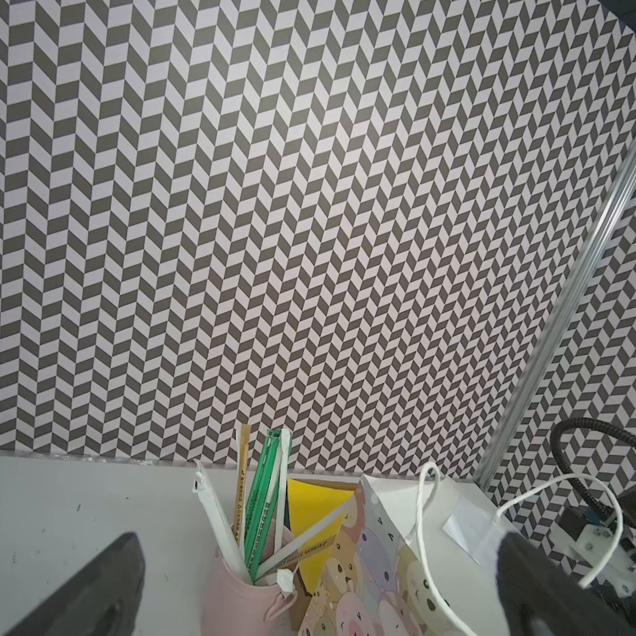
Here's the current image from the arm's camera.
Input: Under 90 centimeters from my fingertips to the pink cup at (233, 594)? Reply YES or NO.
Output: YES
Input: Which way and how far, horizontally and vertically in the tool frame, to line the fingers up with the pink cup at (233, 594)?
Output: left by 8.3 centimeters, down by 30.4 centimeters
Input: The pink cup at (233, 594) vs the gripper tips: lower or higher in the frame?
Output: lower
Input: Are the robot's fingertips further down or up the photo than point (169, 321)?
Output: down
